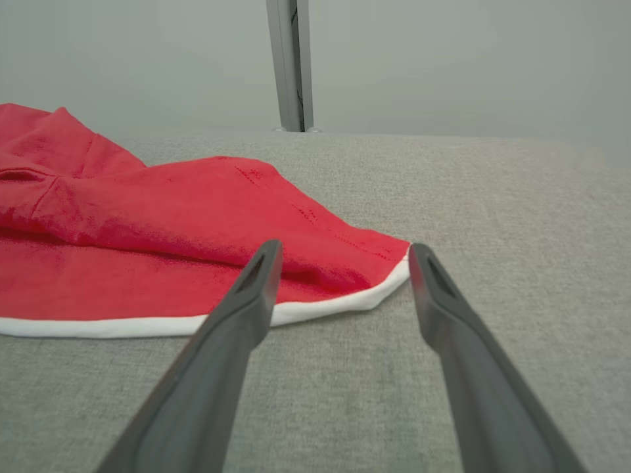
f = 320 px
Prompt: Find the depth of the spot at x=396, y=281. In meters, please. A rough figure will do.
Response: ~0.15 meters

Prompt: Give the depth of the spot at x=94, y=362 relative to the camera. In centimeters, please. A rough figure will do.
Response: ~14 centimeters

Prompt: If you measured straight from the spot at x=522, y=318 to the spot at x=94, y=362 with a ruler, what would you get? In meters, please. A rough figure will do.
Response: ~0.19 meters

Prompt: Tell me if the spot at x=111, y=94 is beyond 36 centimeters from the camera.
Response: Yes

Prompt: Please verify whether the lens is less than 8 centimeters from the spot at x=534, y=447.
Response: Yes

